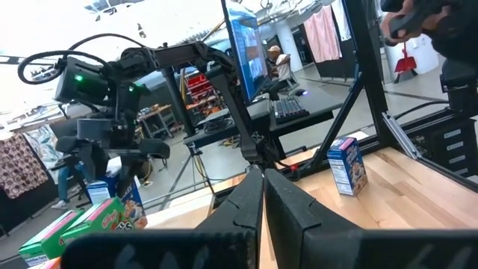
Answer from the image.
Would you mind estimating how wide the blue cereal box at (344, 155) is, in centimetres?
I'd say 8.0 centimetres.
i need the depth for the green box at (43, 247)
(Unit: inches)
About 11.7 inches from the camera.
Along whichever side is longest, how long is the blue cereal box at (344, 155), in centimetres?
I'd say 13.8 centimetres.
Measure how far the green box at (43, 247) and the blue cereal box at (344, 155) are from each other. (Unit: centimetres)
My estimate is 54.7 centimetres.
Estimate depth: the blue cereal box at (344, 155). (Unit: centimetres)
Looks like 54.4 centimetres.
